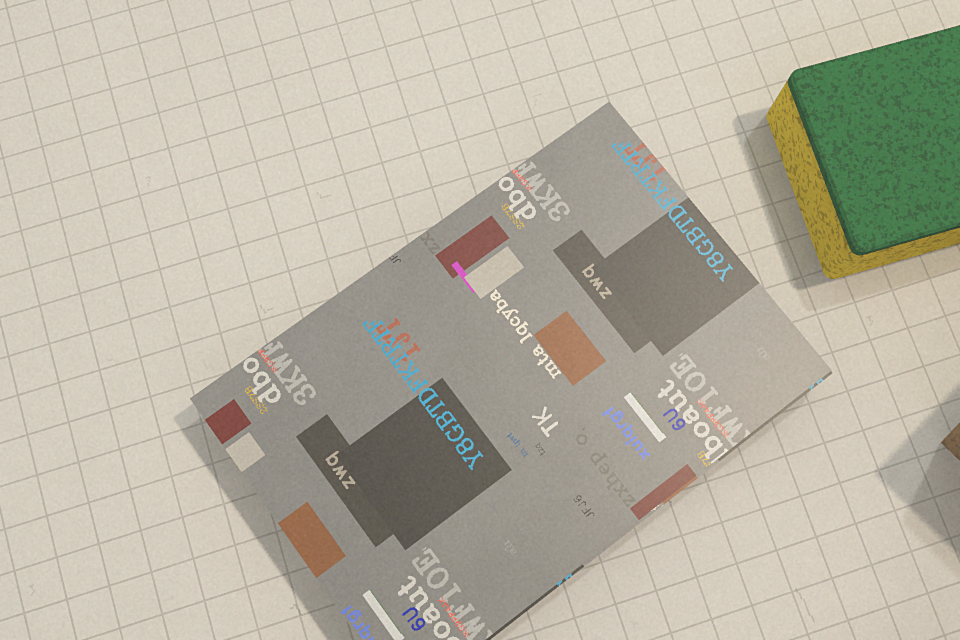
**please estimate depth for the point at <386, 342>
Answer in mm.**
408 millimetres

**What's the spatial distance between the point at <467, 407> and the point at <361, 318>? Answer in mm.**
47 millimetres

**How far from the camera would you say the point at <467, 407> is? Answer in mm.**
403 millimetres

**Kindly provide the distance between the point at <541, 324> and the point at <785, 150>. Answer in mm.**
116 millimetres

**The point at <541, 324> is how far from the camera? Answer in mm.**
410 millimetres

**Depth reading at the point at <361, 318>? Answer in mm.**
410 millimetres

